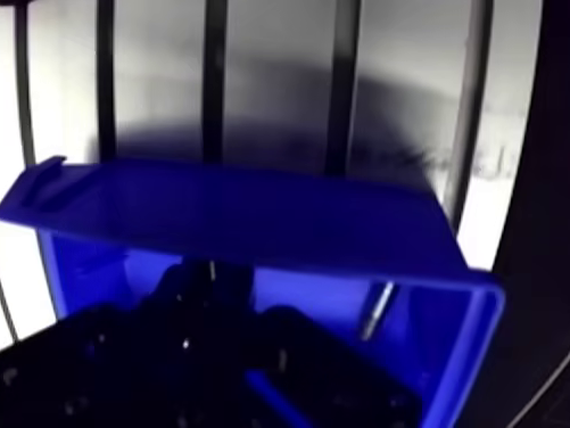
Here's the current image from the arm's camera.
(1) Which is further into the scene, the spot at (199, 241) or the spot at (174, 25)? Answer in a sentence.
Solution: It's the spot at (174, 25).
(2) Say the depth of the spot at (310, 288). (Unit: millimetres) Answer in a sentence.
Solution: It's roughly 191 millimeters from the lens.
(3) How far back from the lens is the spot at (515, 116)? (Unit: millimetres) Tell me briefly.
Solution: Looks like 150 millimeters.
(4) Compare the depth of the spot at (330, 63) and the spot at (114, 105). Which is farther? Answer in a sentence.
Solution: I think the spot at (114, 105).
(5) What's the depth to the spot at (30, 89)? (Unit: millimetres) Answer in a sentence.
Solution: Its depth is about 176 millimeters.
